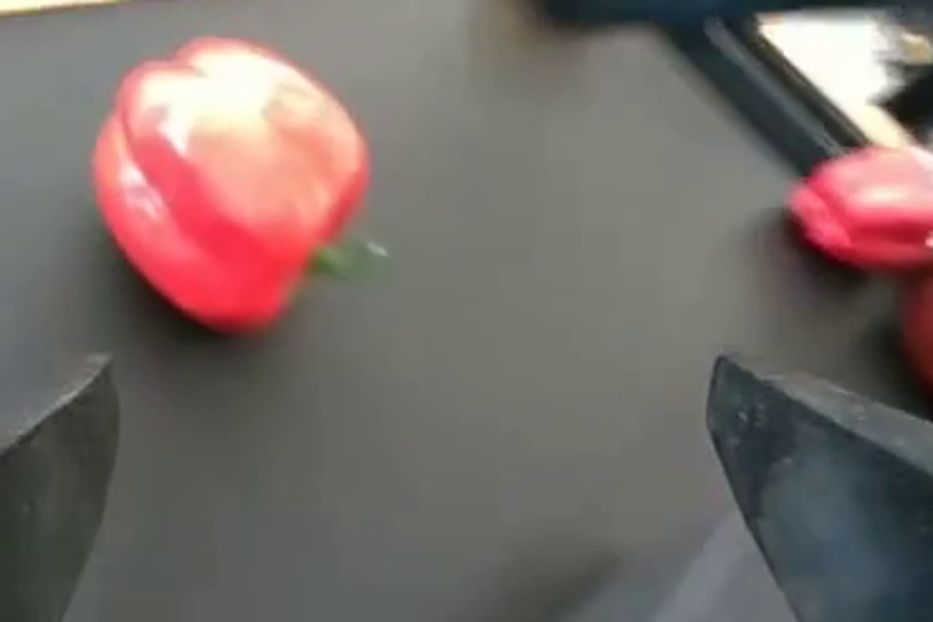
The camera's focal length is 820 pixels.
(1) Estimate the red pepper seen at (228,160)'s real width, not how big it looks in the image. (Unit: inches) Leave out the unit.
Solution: 3.1
